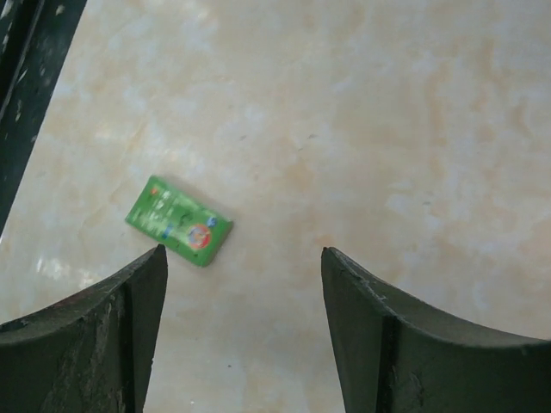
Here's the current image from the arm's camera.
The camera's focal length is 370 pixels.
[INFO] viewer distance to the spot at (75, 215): 24 centimetres
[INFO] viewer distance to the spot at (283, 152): 25 centimetres
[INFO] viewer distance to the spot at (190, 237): 23 centimetres
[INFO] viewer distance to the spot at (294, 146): 25 centimetres
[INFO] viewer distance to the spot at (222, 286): 25 centimetres
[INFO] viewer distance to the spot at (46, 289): 24 centimetres
